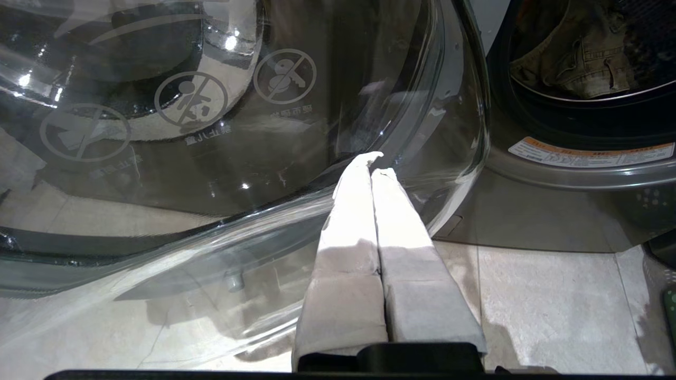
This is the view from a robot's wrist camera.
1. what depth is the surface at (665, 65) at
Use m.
Approximately 0.55m.
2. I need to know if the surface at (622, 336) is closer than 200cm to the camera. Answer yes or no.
Yes.
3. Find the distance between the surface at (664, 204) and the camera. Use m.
Approximately 0.60m.
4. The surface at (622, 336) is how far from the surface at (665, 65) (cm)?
Approximately 55cm.
